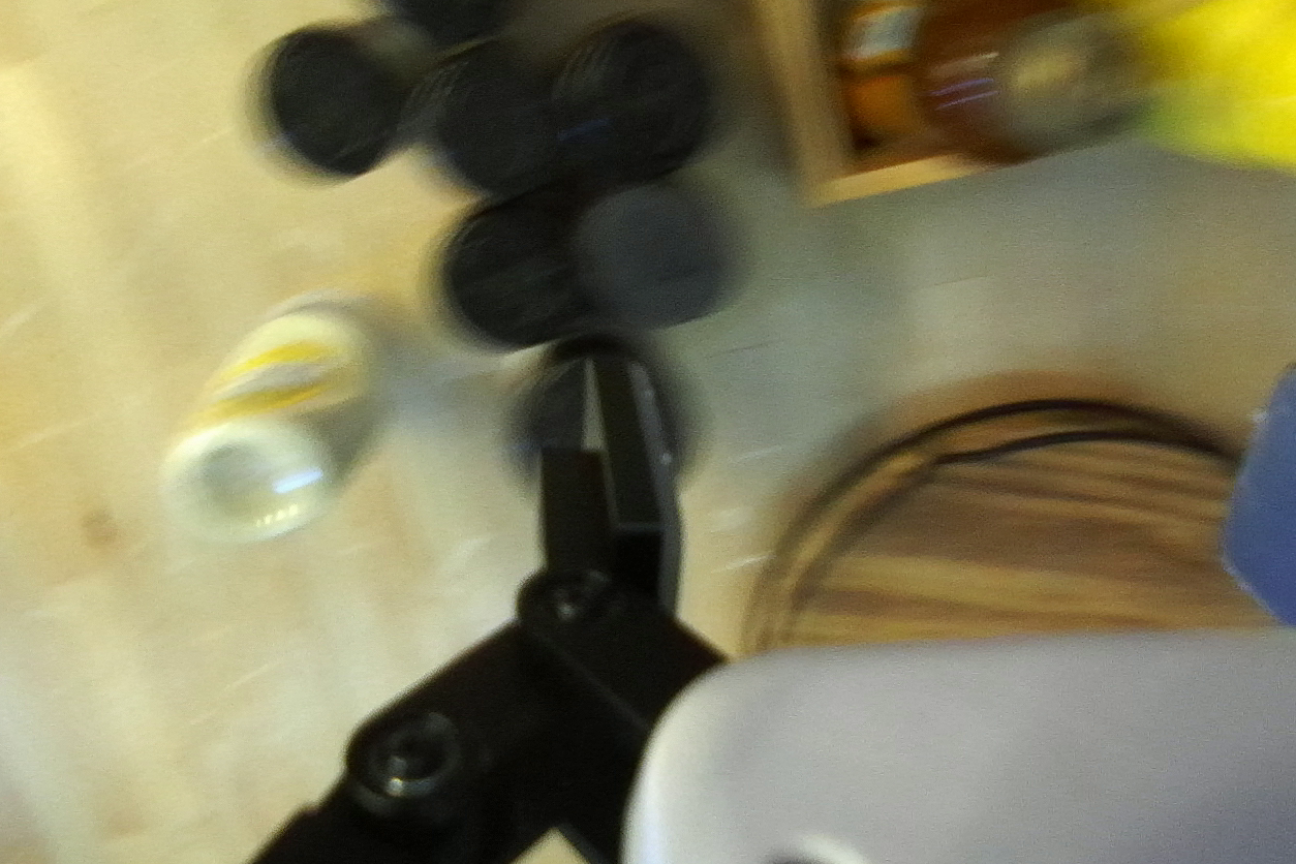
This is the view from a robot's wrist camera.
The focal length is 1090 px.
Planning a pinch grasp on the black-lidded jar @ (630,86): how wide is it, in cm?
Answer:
About 4.4 cm
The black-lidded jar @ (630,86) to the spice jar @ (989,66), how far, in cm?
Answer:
About 9.3 cm
